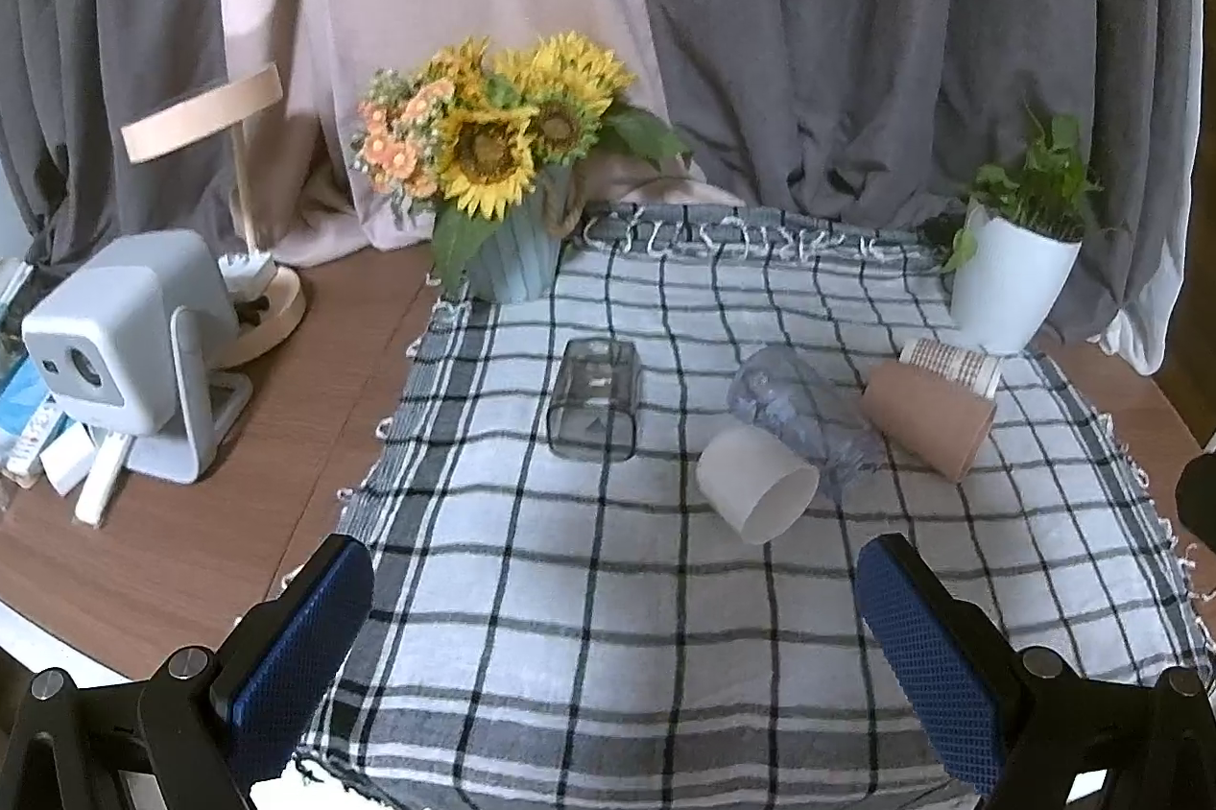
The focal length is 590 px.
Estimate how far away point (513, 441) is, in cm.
46.5
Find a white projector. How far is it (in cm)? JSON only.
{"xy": [128, 337], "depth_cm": 32.5}
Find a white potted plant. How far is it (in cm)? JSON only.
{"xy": [1017, 241], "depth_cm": 47.6}
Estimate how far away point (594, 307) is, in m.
0.617
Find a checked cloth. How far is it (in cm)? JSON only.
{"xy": [575, 649], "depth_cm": 33.2}
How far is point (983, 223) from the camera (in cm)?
50.8
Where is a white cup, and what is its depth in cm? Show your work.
Position in the image: (751, 480)
Opposite edges: (720, 514), (786, 448)
Span in the image = √((786 - 720)² + (514 - 448)²) = 93 px
Real span ≈ 6.1 cm
Depth = focal length × real span / span in the image = 590 × 6.1 / 93 = 38.7 cm
